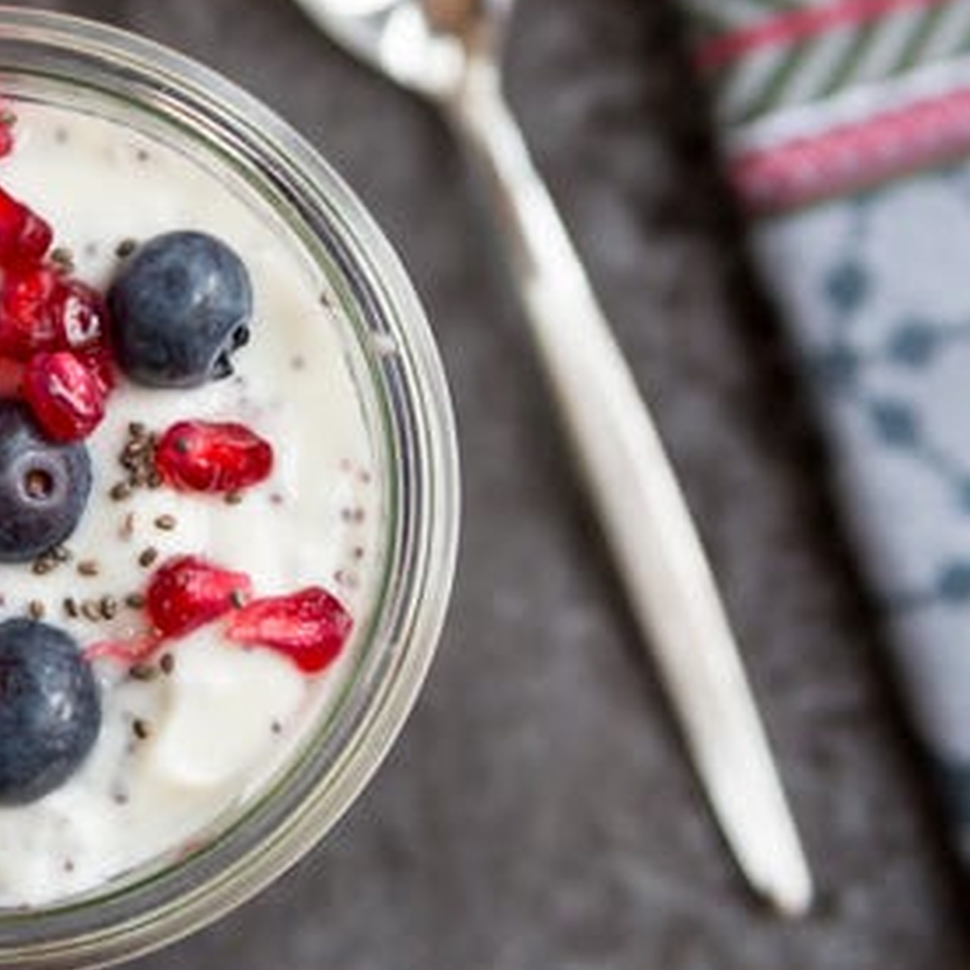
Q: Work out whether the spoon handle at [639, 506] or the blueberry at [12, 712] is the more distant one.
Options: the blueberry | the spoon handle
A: the spoon handle
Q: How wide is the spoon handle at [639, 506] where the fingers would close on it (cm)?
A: 0.8 centimetres
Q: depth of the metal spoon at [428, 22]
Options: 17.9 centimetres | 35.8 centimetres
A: 35.8 centimetres
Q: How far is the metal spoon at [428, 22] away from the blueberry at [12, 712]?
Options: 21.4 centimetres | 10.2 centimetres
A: 10.2 centimetres
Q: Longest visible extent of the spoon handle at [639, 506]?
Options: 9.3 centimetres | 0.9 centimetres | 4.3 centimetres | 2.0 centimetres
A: 9.3 centimetres
